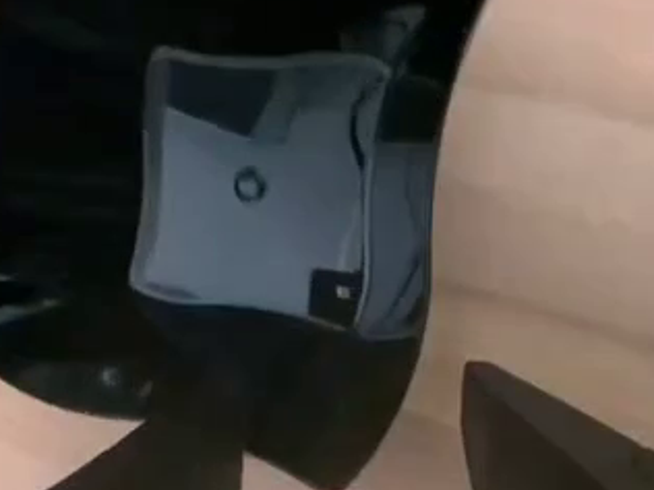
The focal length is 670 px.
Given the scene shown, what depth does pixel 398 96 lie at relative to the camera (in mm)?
125

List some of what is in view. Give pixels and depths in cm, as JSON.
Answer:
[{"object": "wavy square plate", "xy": [241, 172], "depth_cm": 13.2}]

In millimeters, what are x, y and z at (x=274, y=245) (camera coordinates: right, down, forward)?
(-11, 0, 133)

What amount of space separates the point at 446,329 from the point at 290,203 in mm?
40

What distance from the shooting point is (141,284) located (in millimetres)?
136

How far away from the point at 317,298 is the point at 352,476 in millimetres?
39

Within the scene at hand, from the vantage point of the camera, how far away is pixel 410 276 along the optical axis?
13.0cm

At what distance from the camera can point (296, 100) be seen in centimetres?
12.7

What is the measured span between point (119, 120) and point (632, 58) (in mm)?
97

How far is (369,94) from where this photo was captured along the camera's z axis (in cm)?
12.5

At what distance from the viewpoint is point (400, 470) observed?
13.9cm

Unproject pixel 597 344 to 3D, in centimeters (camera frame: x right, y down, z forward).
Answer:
(5.1, 1.9, 12.8)

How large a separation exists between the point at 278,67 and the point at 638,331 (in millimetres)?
83

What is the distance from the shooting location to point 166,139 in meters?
0.13

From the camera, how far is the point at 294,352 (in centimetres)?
13.4
